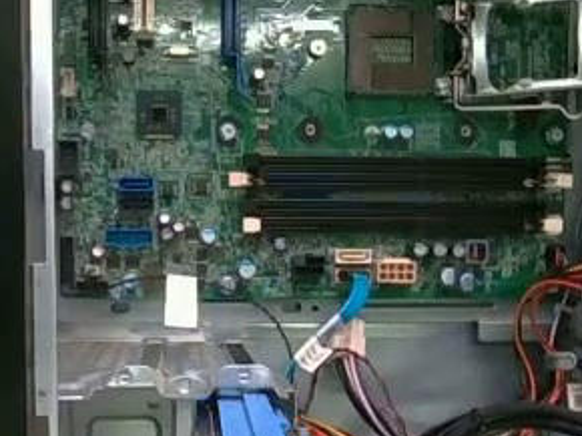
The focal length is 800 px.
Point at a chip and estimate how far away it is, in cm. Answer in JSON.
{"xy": [390, 41], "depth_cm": 37.2}
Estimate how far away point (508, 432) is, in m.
0.349
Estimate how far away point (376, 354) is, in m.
0.392
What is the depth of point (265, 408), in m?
0.209
